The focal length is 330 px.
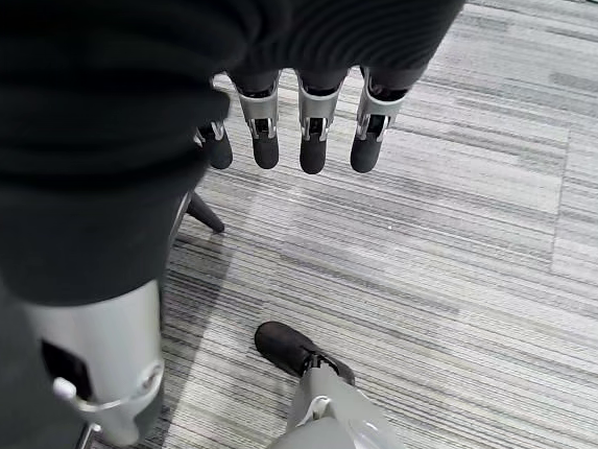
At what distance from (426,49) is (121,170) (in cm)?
7.4

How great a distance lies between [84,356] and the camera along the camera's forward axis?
8.2cm

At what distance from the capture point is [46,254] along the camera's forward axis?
6.7 centimetres

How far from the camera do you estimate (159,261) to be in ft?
0.275

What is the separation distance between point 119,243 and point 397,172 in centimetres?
63.4

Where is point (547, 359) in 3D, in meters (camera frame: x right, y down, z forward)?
(0.398, 0.217, 0.533)

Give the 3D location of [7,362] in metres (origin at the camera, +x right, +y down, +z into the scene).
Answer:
(-0.241, 0.115, 0.260)

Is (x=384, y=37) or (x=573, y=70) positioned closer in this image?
(x=384, y=37)

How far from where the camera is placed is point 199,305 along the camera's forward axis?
1.952ft

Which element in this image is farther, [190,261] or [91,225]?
[190,261]

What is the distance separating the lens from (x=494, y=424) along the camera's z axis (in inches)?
20.08

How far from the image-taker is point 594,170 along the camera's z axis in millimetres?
623

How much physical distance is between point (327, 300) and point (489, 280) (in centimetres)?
28.0

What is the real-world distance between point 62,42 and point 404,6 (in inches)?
2.43

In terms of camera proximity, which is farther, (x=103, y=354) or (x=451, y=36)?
(x=451, y=36)

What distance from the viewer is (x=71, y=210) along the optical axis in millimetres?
63

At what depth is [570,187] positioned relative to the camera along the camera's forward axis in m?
0.618

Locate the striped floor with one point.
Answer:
(472, 237)
